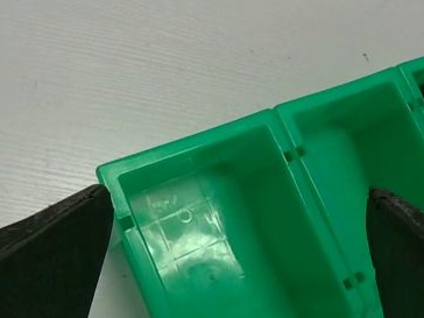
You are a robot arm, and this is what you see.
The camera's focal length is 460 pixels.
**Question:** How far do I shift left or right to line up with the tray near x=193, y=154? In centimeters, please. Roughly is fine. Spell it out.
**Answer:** Left: three centimetres.

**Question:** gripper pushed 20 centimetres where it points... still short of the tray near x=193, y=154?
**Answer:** Nope.

